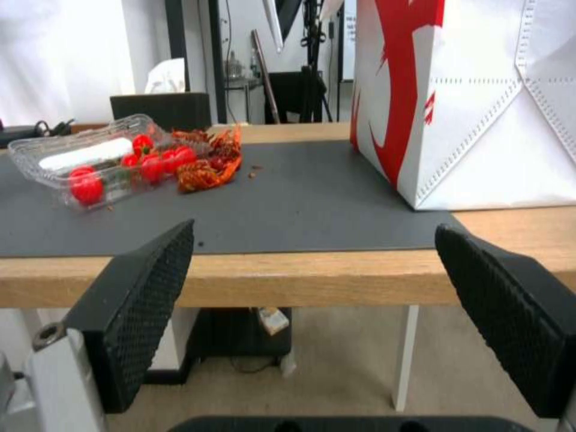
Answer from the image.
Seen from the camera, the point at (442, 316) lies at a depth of 1.366 metres.
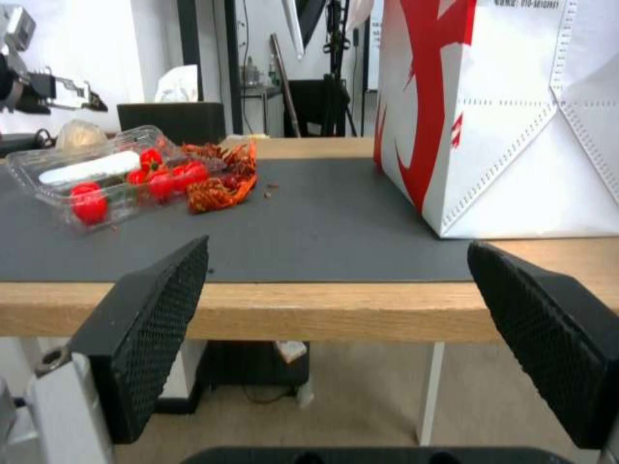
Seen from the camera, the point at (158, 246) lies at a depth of 0.304 metres.
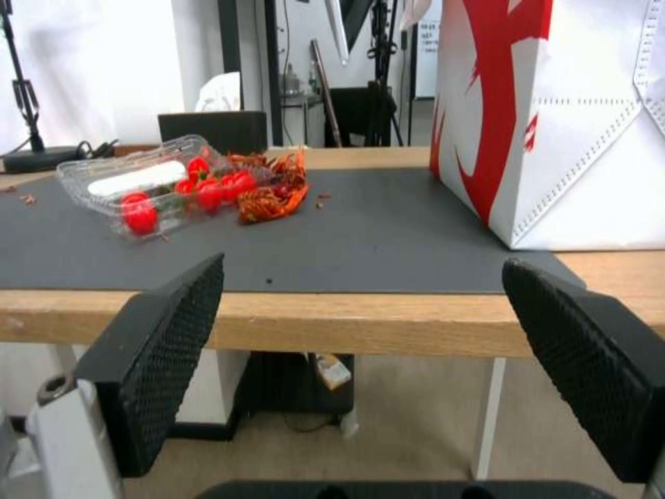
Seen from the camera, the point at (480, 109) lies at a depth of 0.338 metres.
